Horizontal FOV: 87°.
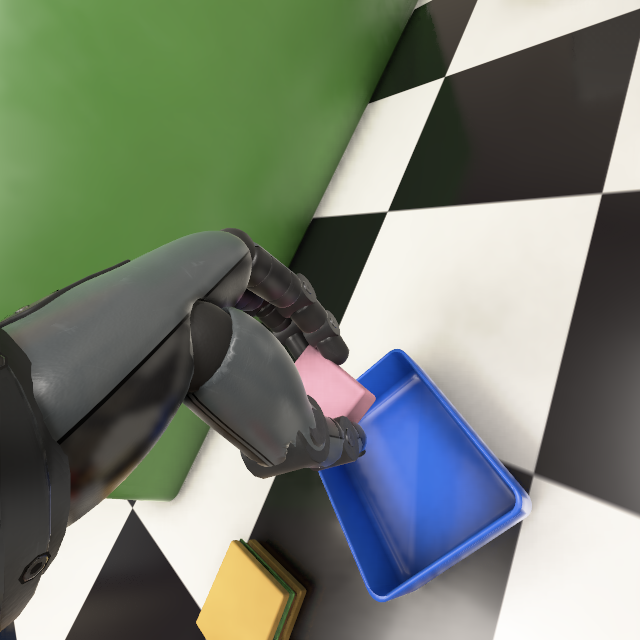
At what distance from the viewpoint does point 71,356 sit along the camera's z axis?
0.056m

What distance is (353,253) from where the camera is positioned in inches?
16.47

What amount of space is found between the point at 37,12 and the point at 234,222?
22.1cm

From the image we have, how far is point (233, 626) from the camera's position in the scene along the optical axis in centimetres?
26.3

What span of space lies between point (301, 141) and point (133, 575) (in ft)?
1.909

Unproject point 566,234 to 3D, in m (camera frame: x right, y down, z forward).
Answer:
(0.206, -0.071, 0.280)

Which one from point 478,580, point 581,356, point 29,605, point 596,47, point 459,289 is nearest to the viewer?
point 478,580

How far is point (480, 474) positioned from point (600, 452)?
0.073m

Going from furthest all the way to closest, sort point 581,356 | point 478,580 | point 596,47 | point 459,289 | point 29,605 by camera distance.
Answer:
point 29,605
point 596,47
point 459,289
point 581,356
point 478,580

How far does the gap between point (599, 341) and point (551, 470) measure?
96 mm

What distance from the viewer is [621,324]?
0.760 ft

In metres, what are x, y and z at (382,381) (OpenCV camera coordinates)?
(0.054, 0.053, 0.290)

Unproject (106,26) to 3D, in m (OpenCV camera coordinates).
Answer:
(-0.184, -0.253, 0.289)

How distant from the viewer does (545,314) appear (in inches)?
10.31

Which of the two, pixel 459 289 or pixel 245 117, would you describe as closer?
pixel 459 289

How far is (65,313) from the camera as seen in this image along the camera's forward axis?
6.4 cm

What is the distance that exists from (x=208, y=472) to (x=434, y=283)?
13.10 inches

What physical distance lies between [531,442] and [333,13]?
0.582m

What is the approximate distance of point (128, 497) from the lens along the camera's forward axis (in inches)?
14.30

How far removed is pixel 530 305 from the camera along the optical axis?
0.890 ft

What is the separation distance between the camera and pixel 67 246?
291 millimetres

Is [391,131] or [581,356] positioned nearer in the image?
[581,356]

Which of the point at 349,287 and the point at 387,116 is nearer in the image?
the point at 349,287
